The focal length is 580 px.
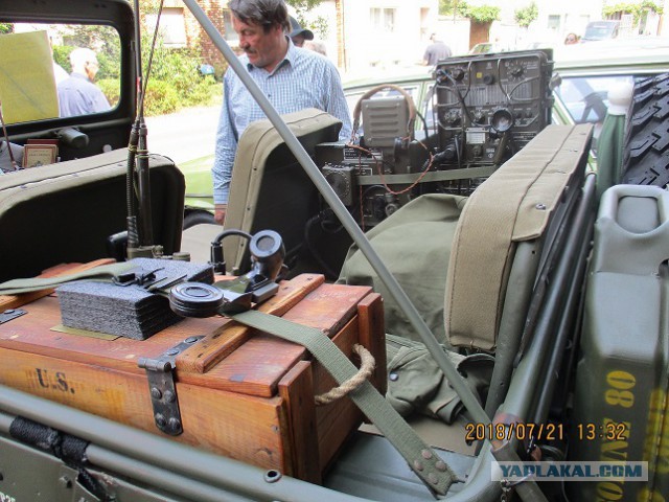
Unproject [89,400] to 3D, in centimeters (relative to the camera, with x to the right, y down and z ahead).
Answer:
(-52, 32, 125)

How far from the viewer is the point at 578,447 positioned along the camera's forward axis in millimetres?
1281

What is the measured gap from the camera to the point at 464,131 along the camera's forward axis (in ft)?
12.1

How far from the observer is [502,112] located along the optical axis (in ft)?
11.7

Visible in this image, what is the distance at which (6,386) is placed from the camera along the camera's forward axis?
133 cm

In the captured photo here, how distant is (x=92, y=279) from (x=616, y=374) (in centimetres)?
115

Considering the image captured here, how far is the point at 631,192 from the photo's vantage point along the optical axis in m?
1.76

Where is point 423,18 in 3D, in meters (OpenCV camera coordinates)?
(4.22, -10.98, 27.58)

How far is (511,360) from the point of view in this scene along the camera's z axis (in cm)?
130

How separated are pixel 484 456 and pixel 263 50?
286cm

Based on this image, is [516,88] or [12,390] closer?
[12,390]

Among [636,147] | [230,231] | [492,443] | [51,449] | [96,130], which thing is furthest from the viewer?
[96,130]

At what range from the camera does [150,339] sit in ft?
4.09

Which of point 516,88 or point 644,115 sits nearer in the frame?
point 644,115

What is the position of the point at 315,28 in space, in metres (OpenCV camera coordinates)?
(-0.63, -7.25, 19.06)

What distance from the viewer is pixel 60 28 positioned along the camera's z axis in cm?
305

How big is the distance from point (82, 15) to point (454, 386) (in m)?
2.65

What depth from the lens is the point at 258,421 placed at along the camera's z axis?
106 centimetres

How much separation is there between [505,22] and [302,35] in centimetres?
2138

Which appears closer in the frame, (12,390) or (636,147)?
(12,390)

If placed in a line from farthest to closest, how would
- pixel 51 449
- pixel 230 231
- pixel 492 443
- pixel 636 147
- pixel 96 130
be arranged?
pixel 96 130 > pixel 636 147 > pixel 230 231 > pixel 51 449 > pixel 492 443

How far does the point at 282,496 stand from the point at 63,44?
3.94m

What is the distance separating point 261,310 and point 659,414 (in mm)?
842
